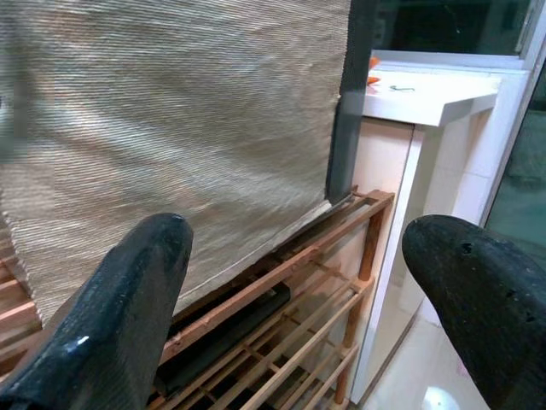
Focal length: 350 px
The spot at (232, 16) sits two hundred thirty-six millimetres from the camera.
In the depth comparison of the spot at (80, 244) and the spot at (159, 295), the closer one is the spot at (159, 295).
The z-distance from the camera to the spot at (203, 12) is two hundred eighteen millimetres.
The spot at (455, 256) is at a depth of seventy-eight millimetres.
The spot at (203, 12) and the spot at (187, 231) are one hundred seventy-six millimetres apart.
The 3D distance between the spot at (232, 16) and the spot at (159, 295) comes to two hundred eighteen millimetres.
